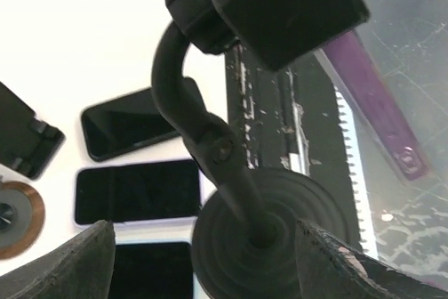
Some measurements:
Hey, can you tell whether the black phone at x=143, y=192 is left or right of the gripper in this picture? left
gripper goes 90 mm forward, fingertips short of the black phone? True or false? true
